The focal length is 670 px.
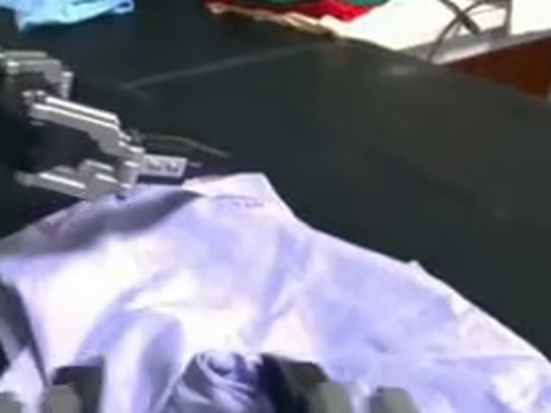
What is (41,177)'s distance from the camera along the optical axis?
28.9 centimetres

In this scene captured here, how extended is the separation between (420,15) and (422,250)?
0.572 meters

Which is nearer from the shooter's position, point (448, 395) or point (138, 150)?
point (448, 395)

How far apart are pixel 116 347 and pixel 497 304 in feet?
0.728

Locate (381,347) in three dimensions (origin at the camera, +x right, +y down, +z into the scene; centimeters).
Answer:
(4.4, 6.0, 29.4)

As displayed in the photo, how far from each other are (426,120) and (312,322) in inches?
13.67

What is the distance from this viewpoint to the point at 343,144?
1.848ft

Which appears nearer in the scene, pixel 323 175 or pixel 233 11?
pixel 323 175

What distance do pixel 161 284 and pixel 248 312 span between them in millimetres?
42

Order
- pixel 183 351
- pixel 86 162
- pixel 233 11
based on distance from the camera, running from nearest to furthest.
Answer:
pixel 183 351 < pixel 86 162 < pixel 233 11

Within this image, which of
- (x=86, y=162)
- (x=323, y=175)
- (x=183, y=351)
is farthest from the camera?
(x=323, y=175)

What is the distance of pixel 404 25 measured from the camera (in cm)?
89.5

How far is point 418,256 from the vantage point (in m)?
0.425

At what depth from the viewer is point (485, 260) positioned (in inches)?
16.72

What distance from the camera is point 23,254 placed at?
307 mm

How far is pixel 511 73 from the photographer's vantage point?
4.323 feet

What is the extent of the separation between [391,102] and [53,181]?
0.419 m

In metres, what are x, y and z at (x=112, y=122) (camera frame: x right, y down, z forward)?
(-0.075, -0.039, 0.300)

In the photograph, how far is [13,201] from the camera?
1.466 ft

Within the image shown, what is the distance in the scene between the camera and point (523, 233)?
0.454 metres

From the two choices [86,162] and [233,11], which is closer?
[86,162]

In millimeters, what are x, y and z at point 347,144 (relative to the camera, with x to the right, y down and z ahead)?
(56, -50, 564)

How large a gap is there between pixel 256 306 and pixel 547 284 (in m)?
0.189
